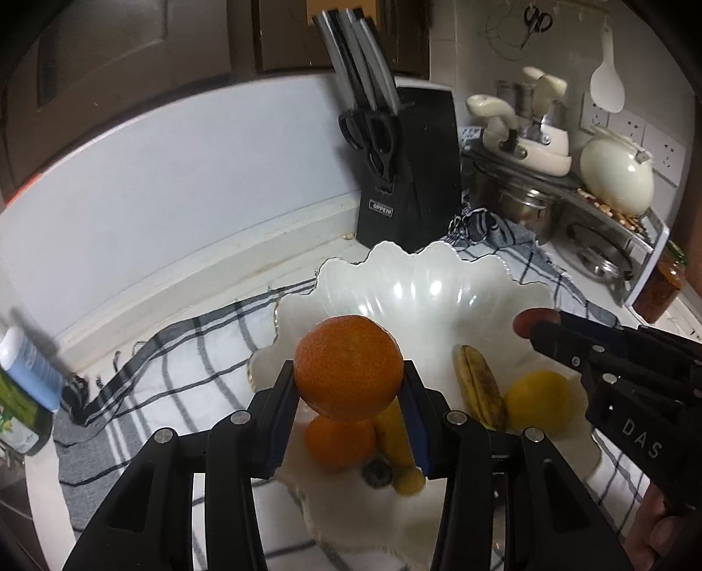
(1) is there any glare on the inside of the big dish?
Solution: yes, there are a few bright reflections on its glossy inner surface.
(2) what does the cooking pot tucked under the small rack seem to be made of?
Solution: it looks like shiny metal, probably stainless steel.
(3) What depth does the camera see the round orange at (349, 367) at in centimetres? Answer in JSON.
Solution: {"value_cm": 9.5}
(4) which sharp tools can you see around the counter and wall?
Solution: knives and scissors
